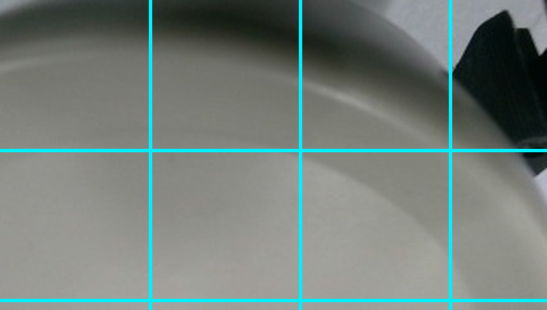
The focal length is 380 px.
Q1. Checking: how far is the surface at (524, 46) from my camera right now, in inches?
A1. It's 3.0 inches away.

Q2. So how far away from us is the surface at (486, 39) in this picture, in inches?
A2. Roughly 3.1 inches from the viewpoint.

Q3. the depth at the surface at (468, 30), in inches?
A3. The surface at (468, 30) sits about 5.3 inches away.

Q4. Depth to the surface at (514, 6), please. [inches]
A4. 5.1 inches, roughly.

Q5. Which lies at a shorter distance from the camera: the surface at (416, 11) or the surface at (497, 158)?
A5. The surface at (497, 158) is nearer.

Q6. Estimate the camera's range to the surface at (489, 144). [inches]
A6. Its depth is about 2.8 inches.

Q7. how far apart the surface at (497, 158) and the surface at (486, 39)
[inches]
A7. I'd say 1.0 inches.

